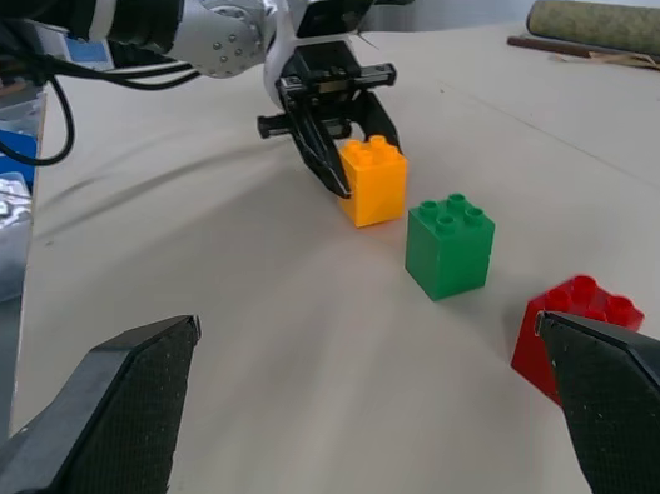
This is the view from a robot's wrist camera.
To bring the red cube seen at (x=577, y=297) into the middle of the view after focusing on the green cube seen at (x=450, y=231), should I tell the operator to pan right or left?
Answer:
Right
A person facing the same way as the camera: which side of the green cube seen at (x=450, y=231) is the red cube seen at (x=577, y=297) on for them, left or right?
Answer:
Right
